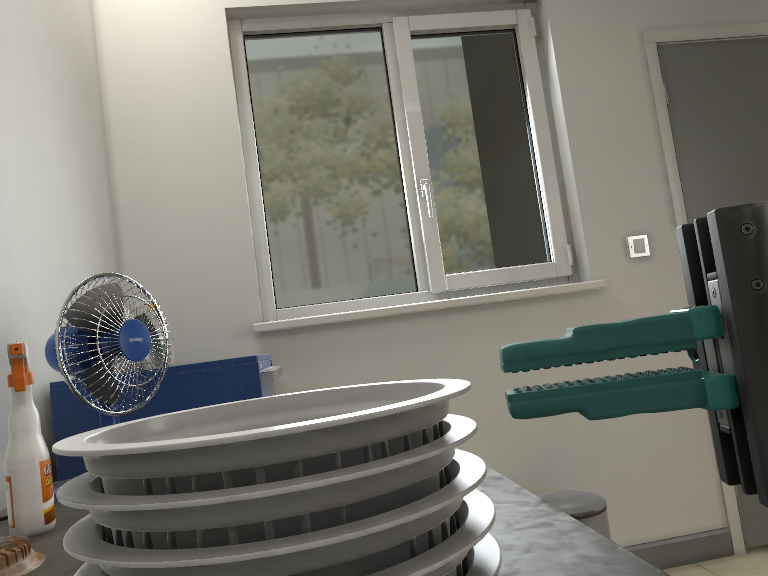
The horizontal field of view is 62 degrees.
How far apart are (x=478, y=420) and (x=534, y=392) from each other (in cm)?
211.2

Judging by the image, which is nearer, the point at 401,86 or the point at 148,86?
the point at 148,86

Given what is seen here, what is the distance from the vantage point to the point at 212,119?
227.9 centimetres

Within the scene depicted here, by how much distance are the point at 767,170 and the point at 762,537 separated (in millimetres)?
1434

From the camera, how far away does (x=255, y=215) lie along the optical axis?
2.350 m

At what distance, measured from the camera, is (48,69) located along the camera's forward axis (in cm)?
171.8

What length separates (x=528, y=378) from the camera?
2.338 metres

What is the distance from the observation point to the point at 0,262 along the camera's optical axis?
1.290 meters

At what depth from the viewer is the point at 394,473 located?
0.702 feet

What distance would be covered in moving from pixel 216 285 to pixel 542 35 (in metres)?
1.634

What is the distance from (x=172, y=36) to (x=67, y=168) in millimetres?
782

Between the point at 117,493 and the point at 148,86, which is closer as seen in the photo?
the point at 117,493

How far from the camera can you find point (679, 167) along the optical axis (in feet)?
8.231

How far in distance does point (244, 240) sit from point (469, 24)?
1.242 meters

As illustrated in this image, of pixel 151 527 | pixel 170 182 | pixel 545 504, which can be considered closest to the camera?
pixel 151 527

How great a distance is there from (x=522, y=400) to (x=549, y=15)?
258.0cm

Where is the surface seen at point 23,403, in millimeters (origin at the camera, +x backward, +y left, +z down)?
(-915, 521, 167)

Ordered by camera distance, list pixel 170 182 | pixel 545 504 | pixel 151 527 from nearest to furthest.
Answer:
pixel 151 527 < pixel 545 504 < pixel 170 182

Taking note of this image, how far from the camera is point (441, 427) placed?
0.259 meters

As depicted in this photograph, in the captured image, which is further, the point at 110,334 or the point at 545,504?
the point at 110,334

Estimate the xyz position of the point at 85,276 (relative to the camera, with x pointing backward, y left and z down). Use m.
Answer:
(-1.816, 0.856, -0.033)

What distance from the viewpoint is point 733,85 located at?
8.458 ft

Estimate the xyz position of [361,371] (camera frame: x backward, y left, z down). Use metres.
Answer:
(-2.259, 0.080, 0.298)
